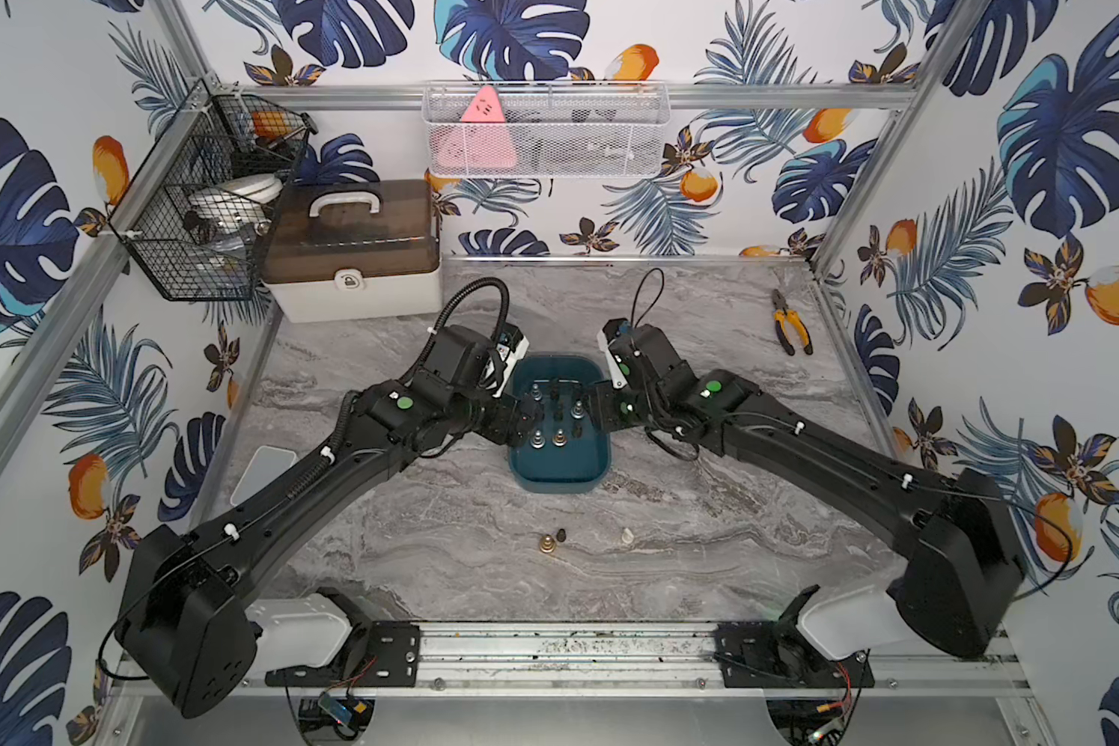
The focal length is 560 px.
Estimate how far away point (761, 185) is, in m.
1.124
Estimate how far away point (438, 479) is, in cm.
92.8
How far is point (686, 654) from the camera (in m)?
0.767
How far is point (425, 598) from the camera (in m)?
0.811
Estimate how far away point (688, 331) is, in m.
1.124
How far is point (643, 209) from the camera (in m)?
1.178
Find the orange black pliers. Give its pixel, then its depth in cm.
(784, 317), 113.4 cm
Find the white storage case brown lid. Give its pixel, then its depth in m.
(347, 249), 1.041 m
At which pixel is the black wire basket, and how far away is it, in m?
(194, 215), 0.853 m
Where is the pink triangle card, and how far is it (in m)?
(480, 140), 0.889 m
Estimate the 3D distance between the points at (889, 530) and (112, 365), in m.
0.906
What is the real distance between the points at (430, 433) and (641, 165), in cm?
59.8
